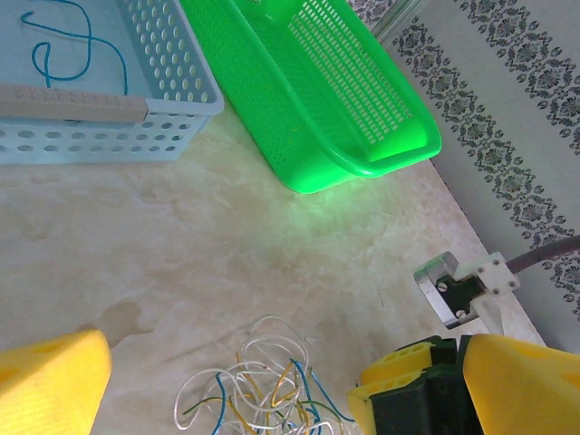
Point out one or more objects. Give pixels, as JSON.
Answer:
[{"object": "cables", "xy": [264, 385]}]

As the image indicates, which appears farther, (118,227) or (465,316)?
(118,227)

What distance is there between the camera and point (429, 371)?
222 mm

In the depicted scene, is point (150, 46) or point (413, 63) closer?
point (150, 46)

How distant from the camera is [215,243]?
307 mm

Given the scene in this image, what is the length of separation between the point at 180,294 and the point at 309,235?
0.516ft

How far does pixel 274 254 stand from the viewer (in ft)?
1.108

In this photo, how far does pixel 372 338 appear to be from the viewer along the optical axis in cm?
35.4

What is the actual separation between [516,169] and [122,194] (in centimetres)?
64.6

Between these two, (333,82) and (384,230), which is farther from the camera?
(333,82)

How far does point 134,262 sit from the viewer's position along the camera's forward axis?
26.0 cm

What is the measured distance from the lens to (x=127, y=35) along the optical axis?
366 millimetres

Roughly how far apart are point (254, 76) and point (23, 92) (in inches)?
8.26

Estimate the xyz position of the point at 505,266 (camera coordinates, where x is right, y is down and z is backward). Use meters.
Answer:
(0.120, 0.025, -0.192)

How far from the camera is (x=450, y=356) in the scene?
0.253 metres

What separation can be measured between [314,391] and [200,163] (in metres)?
0.227

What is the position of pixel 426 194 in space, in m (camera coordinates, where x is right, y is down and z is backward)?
(0.233, -0.043, -0.581)

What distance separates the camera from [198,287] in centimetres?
27.8
